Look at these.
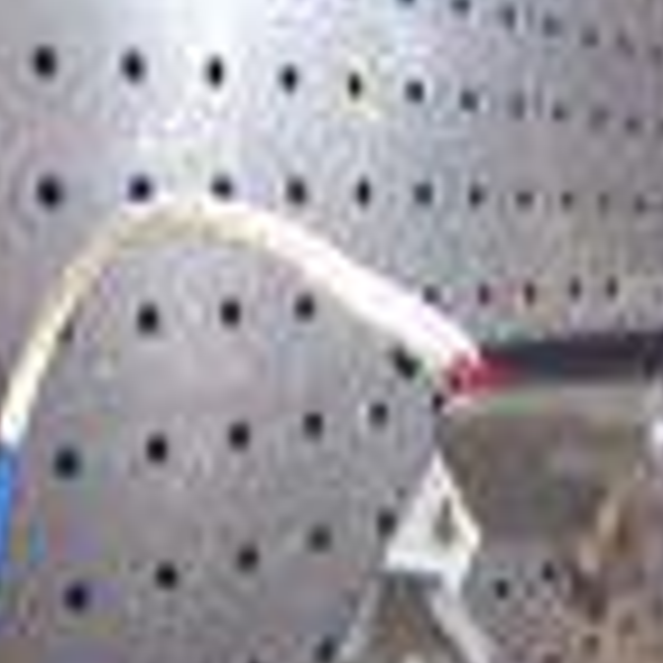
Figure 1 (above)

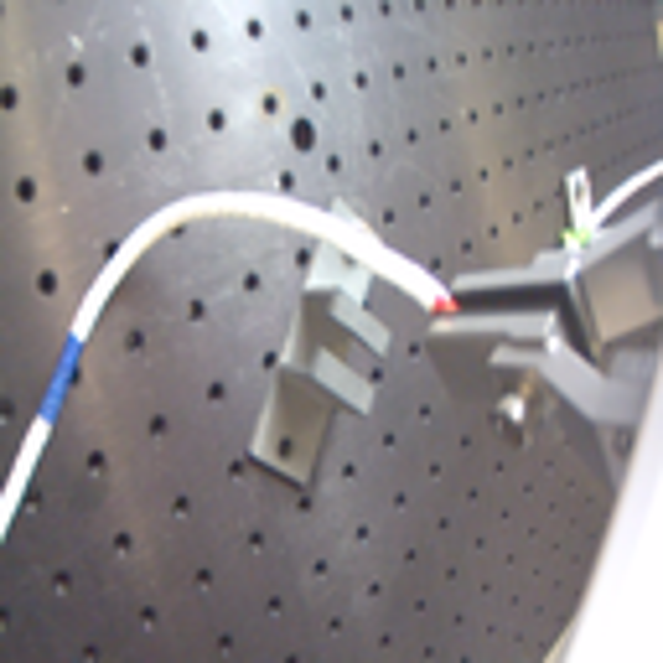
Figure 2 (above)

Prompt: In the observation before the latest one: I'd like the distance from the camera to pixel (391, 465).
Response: The camera is 292 millimetres from pixel (391, 465).

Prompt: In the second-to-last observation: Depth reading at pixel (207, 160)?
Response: The depth is 257 millimetres.

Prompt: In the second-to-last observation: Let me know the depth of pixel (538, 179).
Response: About 344 millimetres from the camera.

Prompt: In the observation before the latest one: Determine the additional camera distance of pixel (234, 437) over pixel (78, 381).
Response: It's 36 millimetres deeper.

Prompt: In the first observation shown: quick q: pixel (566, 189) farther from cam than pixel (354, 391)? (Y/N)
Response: Y

